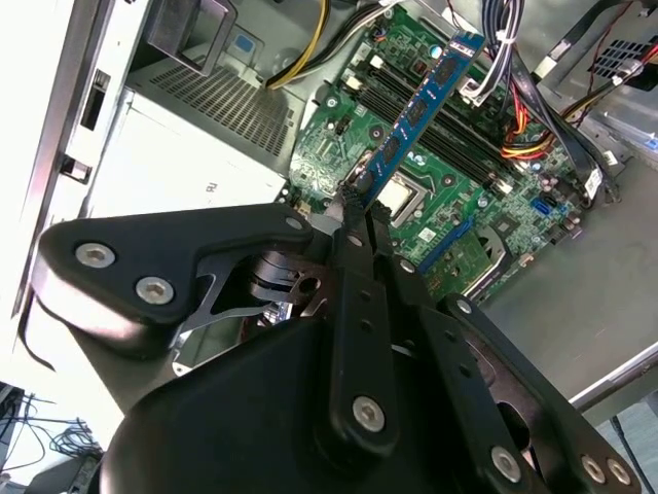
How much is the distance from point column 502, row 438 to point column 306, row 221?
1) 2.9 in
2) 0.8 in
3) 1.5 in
1)
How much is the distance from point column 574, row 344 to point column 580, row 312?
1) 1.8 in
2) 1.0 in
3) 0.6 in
2)
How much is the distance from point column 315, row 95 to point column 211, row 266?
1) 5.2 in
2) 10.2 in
2)
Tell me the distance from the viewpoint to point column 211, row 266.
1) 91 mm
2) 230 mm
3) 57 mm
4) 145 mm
1)
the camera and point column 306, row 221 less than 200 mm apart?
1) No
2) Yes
2)
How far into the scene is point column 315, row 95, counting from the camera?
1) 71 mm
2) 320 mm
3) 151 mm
2)
